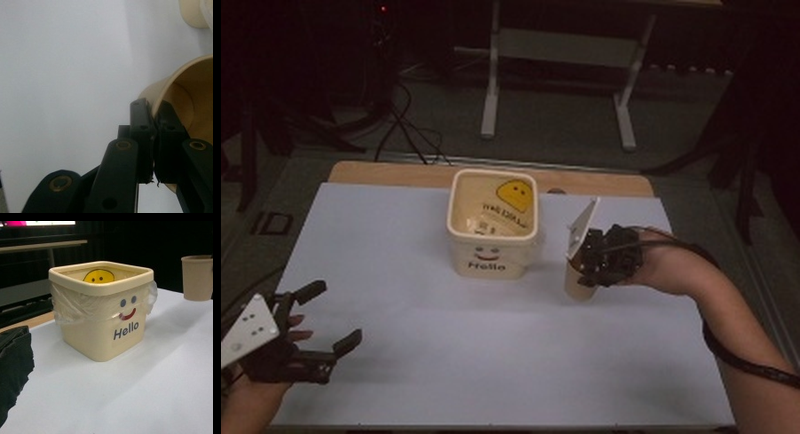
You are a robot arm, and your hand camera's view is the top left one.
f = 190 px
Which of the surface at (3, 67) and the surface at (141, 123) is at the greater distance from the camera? the surface at (3, 67)
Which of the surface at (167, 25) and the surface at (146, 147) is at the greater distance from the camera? the surface at (167, 25)
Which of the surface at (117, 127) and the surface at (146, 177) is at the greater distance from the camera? the surface at (117, 127)
